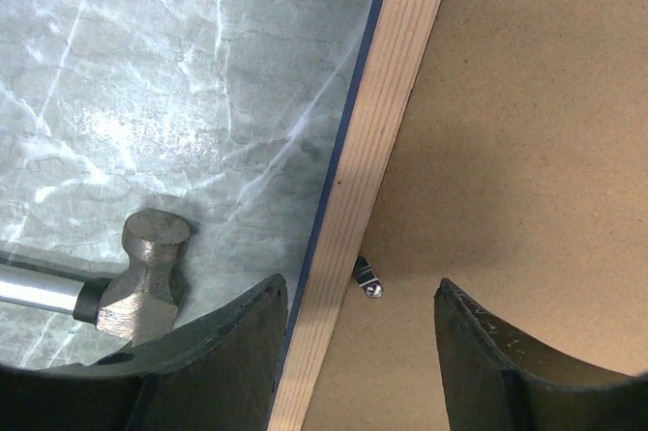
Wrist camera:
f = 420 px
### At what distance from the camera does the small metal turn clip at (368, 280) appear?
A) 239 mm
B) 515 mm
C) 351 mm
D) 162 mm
D)

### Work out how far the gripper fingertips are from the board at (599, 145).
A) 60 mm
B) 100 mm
B)

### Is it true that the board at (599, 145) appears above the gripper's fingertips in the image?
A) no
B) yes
B)

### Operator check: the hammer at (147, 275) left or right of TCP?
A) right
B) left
B)

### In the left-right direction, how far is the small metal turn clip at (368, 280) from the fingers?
Right by 2 mm

